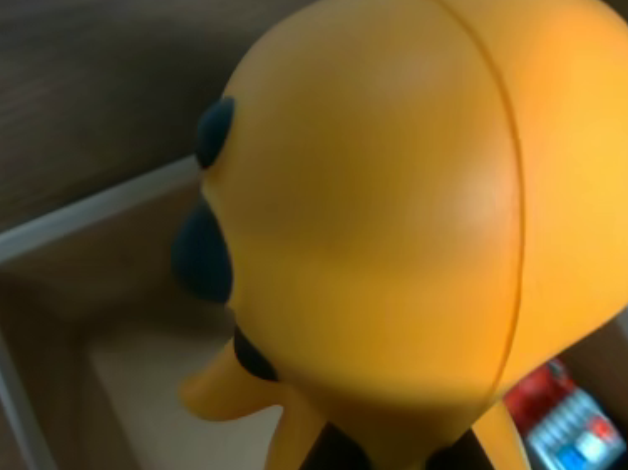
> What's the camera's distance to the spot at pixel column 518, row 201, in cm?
6.4 cm
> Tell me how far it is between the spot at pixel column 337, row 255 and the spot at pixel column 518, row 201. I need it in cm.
2.3 cm
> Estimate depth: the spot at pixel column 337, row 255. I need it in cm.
6.8 cm
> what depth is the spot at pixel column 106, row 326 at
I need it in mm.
265 mm
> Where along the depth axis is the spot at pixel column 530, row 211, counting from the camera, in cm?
6.4 cm
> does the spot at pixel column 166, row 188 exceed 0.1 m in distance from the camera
yes
